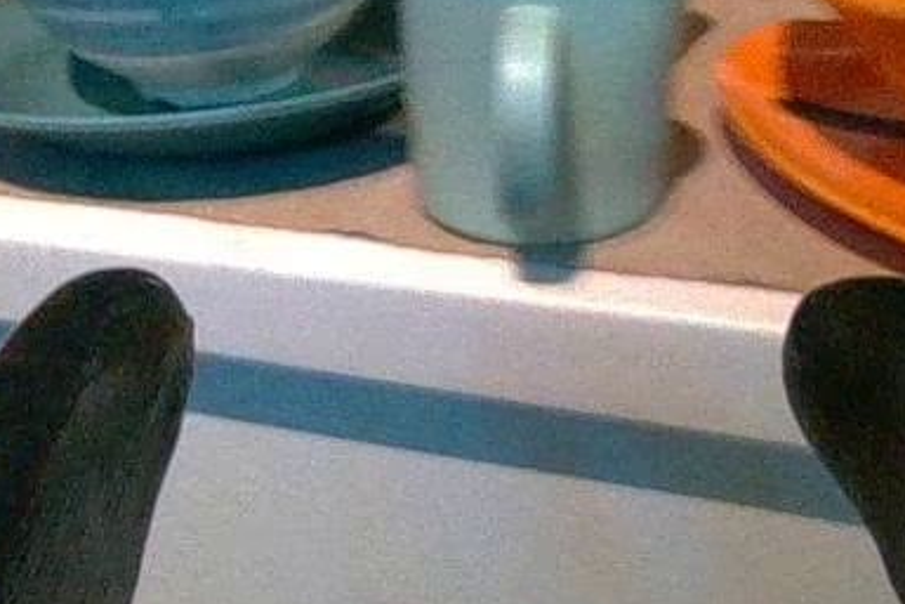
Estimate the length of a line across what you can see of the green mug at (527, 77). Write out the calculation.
Actual size ≈ 7.1 cm
Edges: (404, 77), (670, 77)
Apparent size = 670 − 404 = 266 px
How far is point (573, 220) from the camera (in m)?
0.251
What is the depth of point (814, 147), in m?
0.282
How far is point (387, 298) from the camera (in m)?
0.251
